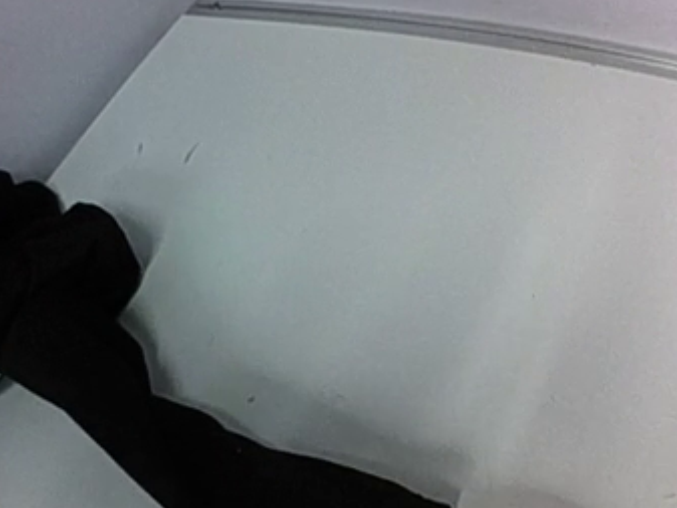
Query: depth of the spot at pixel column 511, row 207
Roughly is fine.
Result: about 50 centimetres
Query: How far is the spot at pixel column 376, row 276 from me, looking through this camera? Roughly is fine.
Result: about 50 centimetres
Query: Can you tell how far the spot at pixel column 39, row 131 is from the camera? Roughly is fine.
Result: about 67 centimetres
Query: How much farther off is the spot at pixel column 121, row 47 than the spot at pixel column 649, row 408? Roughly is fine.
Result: about 35 centimetres
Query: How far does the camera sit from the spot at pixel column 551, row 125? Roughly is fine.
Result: about 53 centimetres
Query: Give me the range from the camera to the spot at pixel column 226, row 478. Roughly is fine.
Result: about 40 centimetres
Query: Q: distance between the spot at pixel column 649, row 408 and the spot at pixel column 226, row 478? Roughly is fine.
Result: about 26 centimetres
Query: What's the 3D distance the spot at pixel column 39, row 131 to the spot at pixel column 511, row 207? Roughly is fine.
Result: about 48 centimetres
